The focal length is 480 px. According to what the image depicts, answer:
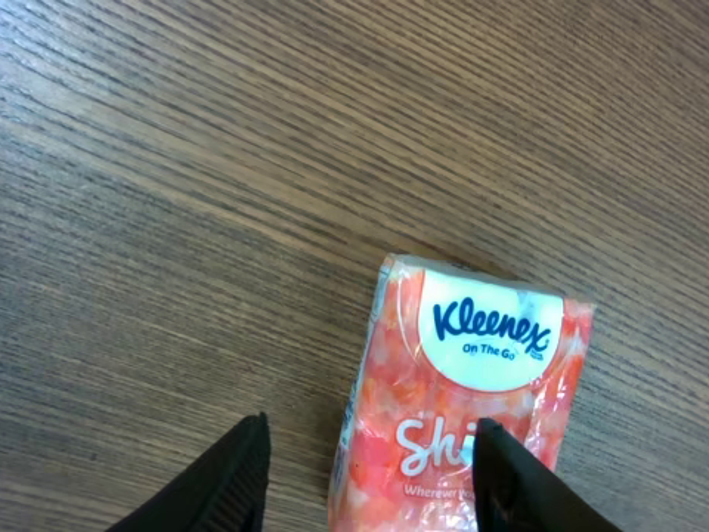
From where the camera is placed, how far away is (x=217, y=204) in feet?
0.403

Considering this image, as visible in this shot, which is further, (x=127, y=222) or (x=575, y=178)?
(x=575, y=178)

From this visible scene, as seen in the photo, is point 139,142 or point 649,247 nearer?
point 139,142

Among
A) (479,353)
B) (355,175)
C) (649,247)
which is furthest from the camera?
(649,247)

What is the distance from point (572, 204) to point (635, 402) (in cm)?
7.0

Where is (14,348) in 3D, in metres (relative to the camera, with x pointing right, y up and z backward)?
(-0.082, -0.020, -0.117)

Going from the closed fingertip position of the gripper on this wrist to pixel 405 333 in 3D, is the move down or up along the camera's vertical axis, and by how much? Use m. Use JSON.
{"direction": "up", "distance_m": 0.020}

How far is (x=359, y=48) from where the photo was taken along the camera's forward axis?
126 millimetres

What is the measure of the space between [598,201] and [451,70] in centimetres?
6.1

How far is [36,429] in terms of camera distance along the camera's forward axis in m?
0.120

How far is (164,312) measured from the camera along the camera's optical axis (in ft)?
0.403

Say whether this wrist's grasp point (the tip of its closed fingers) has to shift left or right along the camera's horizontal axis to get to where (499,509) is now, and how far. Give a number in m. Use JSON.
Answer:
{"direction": "right", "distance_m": 0.020}

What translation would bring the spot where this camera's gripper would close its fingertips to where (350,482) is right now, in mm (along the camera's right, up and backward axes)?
(-4, -16, -16)

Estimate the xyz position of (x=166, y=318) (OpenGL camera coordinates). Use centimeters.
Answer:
(-4.8, -1.3, -12.3)

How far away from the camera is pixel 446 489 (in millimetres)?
111

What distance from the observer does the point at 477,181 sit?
0.445ft

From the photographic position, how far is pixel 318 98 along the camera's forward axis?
125 millimetres

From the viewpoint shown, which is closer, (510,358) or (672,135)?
(510,358)

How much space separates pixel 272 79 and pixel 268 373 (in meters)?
0.077

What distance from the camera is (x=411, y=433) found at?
0.109 metres

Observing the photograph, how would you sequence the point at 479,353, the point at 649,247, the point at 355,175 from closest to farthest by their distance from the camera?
the point at 479,353
the point at 355,175
the point at 649,247

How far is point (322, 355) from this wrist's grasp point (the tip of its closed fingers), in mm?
40

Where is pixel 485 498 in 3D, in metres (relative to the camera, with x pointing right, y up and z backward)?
(0.023, -0.041, -0.084)

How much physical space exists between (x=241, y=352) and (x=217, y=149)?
0.052 metres

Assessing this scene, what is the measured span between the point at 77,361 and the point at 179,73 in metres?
0.075

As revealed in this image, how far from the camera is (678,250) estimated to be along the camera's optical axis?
15.2 centimetres

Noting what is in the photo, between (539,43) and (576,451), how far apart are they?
126 mm
